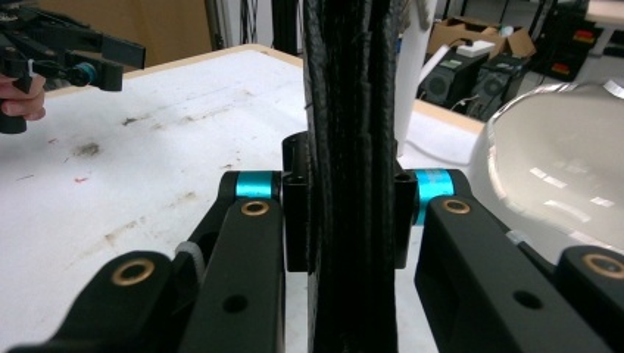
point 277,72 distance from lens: 52.7 centimetres
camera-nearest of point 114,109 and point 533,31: point 114,109
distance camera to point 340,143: 7.2 centimetres
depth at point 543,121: 22.8 centimetres
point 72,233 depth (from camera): 24.8 centimetres
